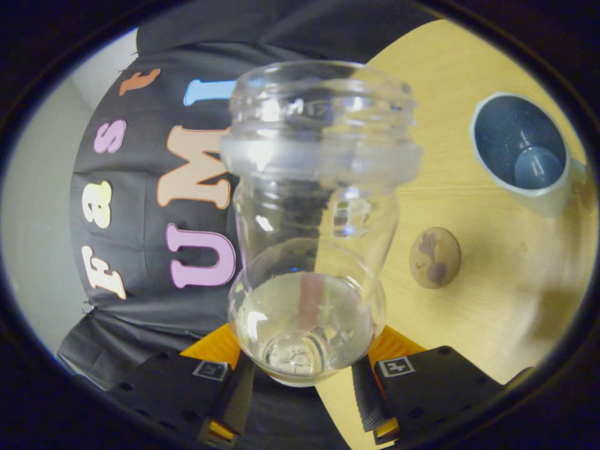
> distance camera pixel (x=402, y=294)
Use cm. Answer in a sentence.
The distance between the lens and pixel (x=402, y=294) is 31.7 centimeters.
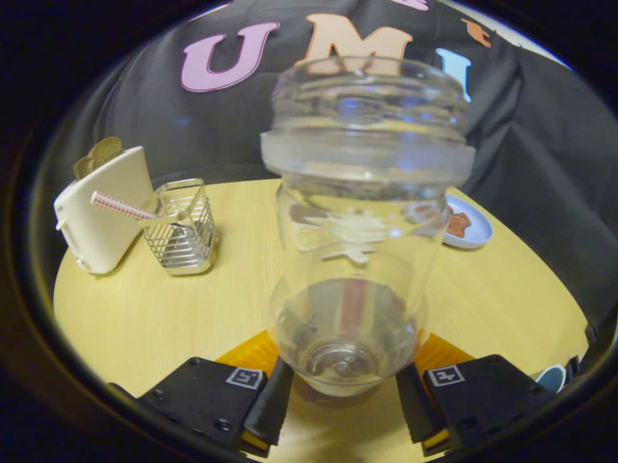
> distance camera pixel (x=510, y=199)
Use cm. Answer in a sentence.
The distance between the lens and pixel (x=510, y=199) is 62.9 centimeters.
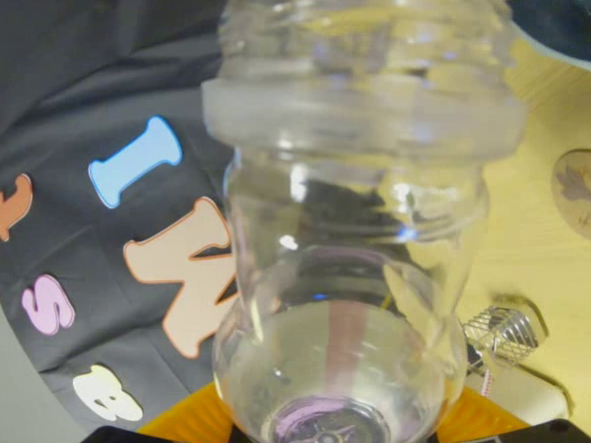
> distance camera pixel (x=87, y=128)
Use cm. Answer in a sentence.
The distance between the lens and pixel (x=87, y=128) is 85.3 centimeters.
